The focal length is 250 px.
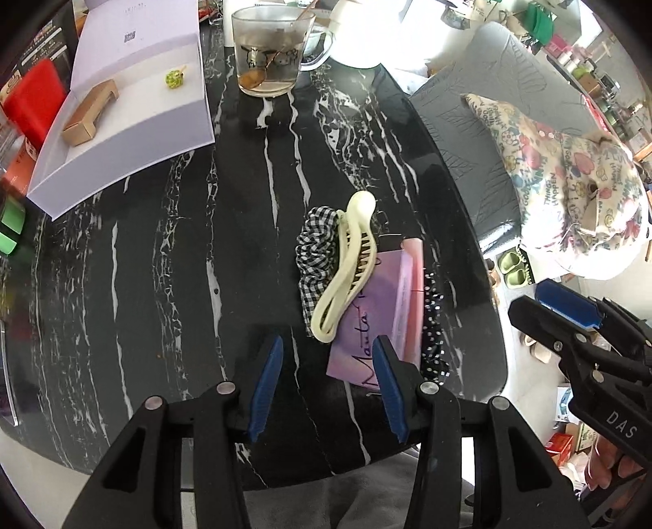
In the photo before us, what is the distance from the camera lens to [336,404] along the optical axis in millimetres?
172

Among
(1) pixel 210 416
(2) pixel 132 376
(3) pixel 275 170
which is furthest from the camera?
(3) pixel 275 170

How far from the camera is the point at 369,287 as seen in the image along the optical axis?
0.163 metres

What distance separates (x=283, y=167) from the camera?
21.4 centimetres

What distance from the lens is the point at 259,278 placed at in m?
0.185

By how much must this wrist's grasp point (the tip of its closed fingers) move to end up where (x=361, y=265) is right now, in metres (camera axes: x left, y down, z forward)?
(-0.024, -0.042, 0.035)

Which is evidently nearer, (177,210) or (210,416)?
(210,416)

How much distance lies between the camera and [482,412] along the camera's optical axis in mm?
63

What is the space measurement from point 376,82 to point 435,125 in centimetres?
19.0

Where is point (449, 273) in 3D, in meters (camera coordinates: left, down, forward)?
(-0.121, -0.002, 0.221)

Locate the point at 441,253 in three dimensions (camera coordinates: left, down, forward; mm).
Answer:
(-114, -21, 225)

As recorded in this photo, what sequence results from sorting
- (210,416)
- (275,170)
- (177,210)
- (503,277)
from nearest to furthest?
(210,416)
(177,210)
(275,170)
(503,277)

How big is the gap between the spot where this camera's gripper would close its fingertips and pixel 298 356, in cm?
5.5

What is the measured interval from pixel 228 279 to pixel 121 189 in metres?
0.157

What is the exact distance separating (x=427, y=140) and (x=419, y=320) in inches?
9.22

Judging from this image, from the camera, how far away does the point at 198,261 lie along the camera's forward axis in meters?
0.178

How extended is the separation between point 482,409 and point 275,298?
0.502 ft

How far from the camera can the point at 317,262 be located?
0.551 ft

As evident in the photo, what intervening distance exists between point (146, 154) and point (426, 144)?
1.042 feet

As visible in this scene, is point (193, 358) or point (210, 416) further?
point (193, 358)

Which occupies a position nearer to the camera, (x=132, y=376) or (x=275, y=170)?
(x=132, y=376)

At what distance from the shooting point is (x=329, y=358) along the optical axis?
170 millimetres

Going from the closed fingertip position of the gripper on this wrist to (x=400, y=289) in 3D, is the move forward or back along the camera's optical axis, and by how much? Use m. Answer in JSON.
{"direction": "forward", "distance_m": 0.019}

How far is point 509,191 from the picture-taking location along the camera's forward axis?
12.16 inches

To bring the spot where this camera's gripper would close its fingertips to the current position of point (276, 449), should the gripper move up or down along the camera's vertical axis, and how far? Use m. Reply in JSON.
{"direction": "down", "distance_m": 0.097}

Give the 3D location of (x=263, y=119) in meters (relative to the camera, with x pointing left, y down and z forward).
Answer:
(0.066, -0.168, 0.226)

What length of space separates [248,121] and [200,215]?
12.3 centimetres
